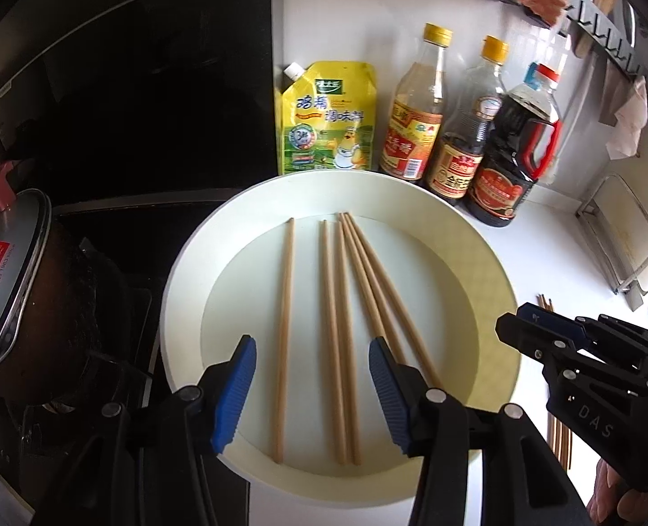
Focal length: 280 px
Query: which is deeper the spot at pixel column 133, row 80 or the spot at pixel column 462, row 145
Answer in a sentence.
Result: That's the spot at pixel column 462, row 145.
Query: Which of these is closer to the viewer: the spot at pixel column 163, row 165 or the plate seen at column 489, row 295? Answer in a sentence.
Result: I'd say the plate seen at column 489, row 295.
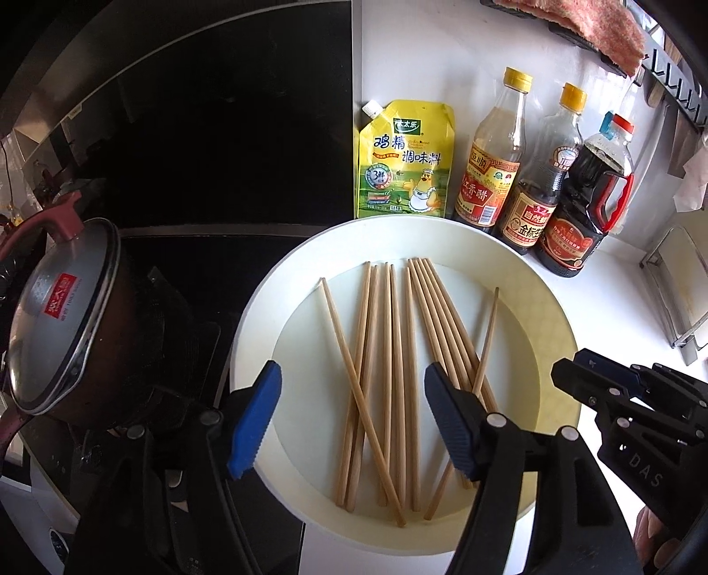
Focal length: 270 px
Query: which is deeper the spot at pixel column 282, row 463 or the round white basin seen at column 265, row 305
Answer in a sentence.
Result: That's the round white basin seen at column 265, row 305.
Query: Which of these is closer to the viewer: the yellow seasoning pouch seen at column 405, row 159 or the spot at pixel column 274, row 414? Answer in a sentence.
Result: I'd say the spot at pixel column 274, row 414.
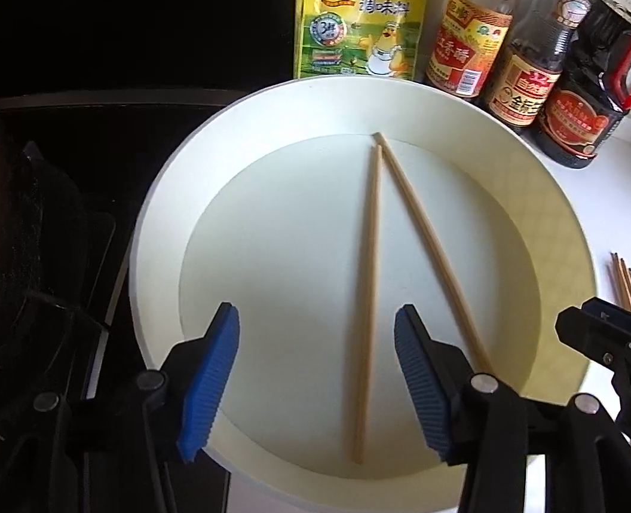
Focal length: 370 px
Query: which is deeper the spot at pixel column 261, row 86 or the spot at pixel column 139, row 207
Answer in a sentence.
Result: That's the spot at pixel column 261, row 86.
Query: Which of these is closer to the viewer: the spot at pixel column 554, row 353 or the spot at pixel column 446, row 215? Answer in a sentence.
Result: I'd say the spot at pixel column 554, row 353.
